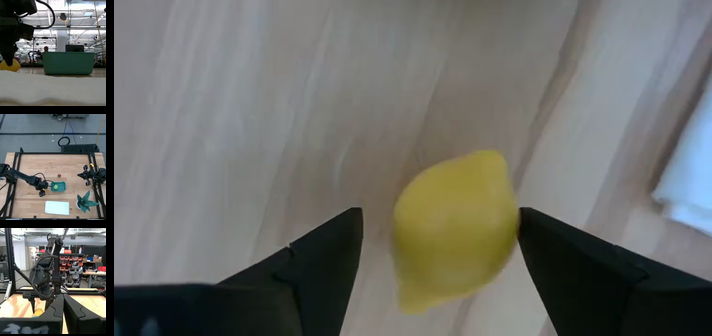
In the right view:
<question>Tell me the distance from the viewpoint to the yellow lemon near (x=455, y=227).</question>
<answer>Around 0.097 metres.</answer>
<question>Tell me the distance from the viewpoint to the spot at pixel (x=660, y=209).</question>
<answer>Around 0.151 metres.</answer>
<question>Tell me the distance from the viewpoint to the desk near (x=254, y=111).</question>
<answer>Around 0.108 metres.</answer>
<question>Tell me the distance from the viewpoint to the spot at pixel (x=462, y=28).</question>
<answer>Around 0.117 metres.</answer>
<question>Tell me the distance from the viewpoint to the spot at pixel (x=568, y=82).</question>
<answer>Around 0.129 metres.</answer>
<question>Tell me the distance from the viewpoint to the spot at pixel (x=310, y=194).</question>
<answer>Around 0.117 metres.</answer>
